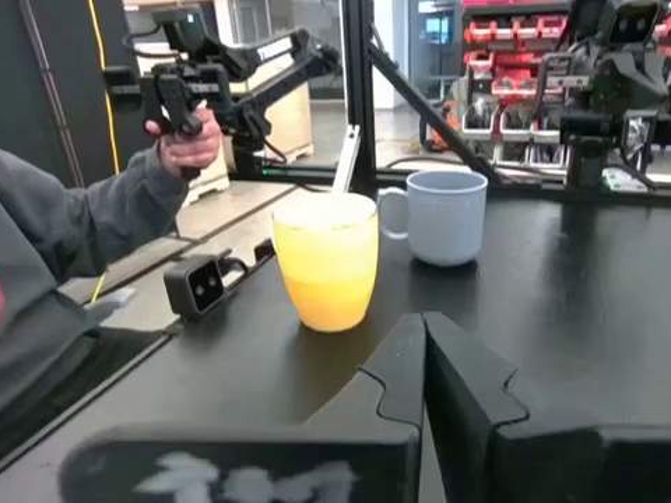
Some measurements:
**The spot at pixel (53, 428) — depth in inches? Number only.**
12.5

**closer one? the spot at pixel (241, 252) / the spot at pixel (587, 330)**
spot at pixel (587, 330)

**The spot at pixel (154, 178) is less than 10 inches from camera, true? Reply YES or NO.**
NO

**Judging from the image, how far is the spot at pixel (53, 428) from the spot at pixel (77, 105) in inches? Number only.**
96.5

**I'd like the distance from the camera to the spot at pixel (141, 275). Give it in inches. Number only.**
96.5

